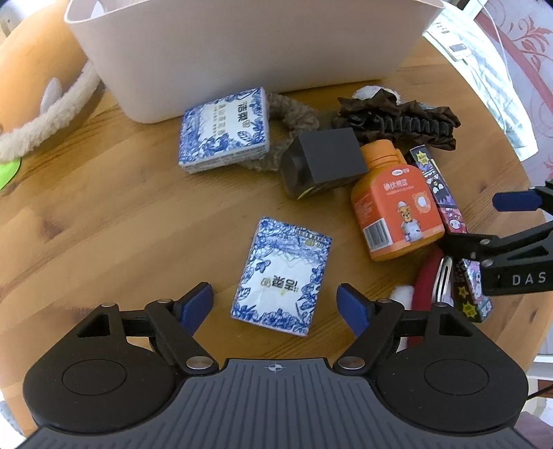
Input: Camera-to-black cube range?
Output: roughly 15.5 cm
Input: Locate the orange bottle and estimate the distance from the camera (centimetres).
Output: (x=393, y=207), 16.1 cm
Input: How far away does the surface at (x=354, y=275) sit from the point where this was shot?
Output: roughly 18.7 cm
Input: Find the long cartoon box and give the pixel.
Output: (x=439, y=190)
Input: At which pixel can you see a brown fuzzy scrunchie, and how far away, in centimetres?
Output: (x=294, y=117), 19.2 cm
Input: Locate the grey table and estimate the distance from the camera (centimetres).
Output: not in this picture
